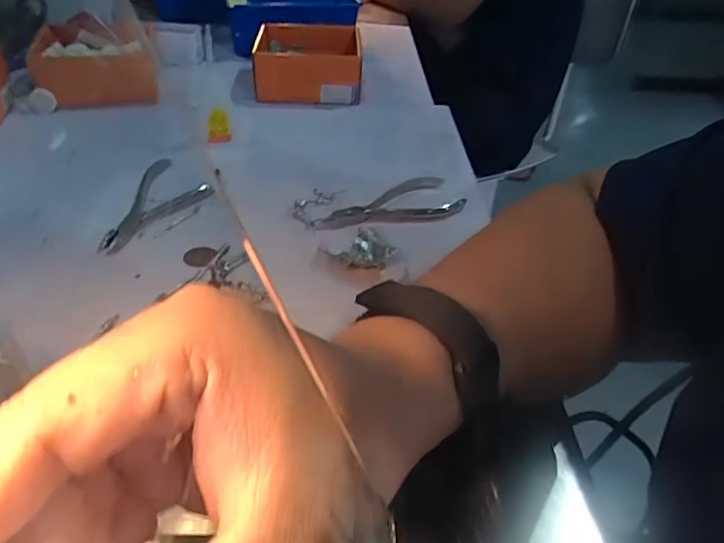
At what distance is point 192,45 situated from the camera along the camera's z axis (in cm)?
73.7

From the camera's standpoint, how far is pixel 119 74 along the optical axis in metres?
0.58

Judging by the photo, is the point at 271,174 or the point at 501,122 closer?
the point at 271,174

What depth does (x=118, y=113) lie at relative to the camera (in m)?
0.59

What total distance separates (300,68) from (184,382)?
1.849 feet

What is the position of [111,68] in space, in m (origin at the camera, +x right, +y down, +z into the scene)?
(-0.251, -0.203, 0.574)

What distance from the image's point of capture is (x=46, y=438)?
4.53 inches

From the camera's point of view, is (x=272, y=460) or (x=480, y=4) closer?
(x=272, y=460)

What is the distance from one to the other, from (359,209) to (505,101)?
3.127ft

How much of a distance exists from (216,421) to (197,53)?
72.1cm

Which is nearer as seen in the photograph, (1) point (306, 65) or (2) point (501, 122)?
(1) point (306, 65)

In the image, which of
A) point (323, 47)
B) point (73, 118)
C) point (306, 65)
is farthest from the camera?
point (323, 47)

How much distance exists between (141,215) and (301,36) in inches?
15.65

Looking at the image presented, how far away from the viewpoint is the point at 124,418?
12.3cm

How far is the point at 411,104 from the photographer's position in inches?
26.73

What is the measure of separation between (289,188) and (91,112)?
25.8 cm

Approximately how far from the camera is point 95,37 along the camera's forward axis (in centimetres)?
63.5

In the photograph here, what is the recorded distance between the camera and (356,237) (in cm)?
42.7

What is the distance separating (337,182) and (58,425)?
1.272 feet

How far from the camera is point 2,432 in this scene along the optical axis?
0.12 m

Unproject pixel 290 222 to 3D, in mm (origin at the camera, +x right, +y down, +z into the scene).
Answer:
(-56, -38, 442)

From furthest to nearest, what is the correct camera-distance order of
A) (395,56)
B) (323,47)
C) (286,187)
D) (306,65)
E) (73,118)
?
(395,56)
(323,47)
(306,65)
(73,118)
(286,187)

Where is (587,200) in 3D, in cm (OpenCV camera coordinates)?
(12.9, -4.1, 32.8)
